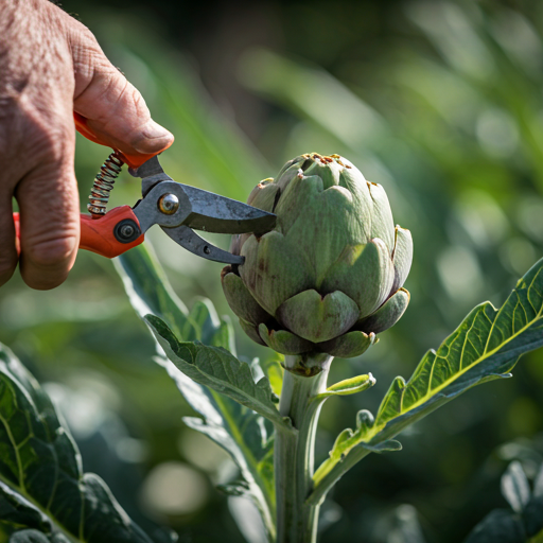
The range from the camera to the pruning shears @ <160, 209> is 507 millimetres.
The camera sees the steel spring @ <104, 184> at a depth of 493 millimetres.
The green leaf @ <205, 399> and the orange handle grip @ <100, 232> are 122 millimetres apart.
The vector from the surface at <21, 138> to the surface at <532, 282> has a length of 262 millimetres.
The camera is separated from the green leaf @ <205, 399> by 555 millimetres.
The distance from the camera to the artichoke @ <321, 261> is 459 millimetres.
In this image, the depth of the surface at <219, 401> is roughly 561 millimetres.
